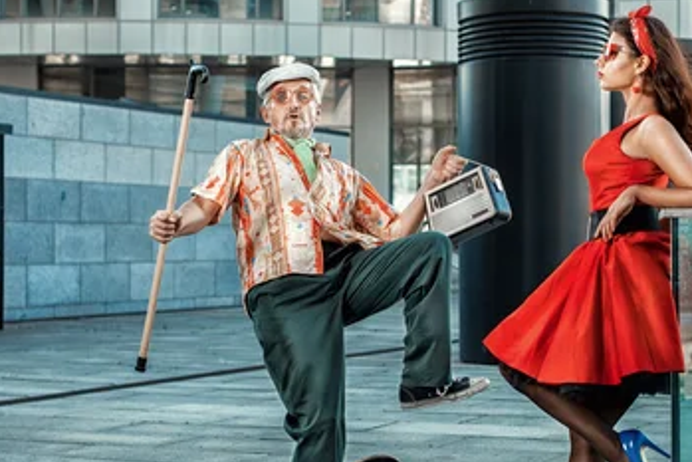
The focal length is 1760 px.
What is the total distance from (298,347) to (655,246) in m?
1.43

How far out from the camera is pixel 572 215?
53.3 ft

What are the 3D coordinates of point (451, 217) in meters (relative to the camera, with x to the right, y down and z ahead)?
(0.38, -0.05, 6.32)

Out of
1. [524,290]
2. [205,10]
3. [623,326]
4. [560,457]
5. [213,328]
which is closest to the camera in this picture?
[623,326]

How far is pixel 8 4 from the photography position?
133ft

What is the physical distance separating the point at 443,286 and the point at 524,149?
10.2 meters

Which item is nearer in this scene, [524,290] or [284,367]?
[284,367]

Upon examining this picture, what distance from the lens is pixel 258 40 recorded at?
132ft

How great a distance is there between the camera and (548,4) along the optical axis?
16.2m

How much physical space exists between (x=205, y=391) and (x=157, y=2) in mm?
26946

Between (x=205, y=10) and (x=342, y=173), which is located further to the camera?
(x=205, y=10)

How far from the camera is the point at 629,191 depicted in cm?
570

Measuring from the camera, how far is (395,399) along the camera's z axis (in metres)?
13.4

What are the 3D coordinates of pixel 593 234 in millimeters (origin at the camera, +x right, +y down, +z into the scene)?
(844, 13, 5957)

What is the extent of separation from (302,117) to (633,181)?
1.40 m

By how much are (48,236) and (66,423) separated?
1216cm

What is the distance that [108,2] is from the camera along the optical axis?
40075mm

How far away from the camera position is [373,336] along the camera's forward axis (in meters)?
21.9

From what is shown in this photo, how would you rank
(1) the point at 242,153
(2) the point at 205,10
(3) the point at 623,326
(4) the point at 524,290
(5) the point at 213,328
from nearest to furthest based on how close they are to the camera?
(3) the point at 623,326
(1) the point at 242,153
(4) the point at 524,290
(5) the point at 213,328
(2) the point at 205,10

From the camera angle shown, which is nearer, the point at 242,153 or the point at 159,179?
the point at 242,153

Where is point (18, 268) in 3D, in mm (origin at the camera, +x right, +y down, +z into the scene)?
(-4238, 491, 22971)

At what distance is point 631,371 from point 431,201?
118 cm

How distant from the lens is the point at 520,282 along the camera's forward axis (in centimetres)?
1617
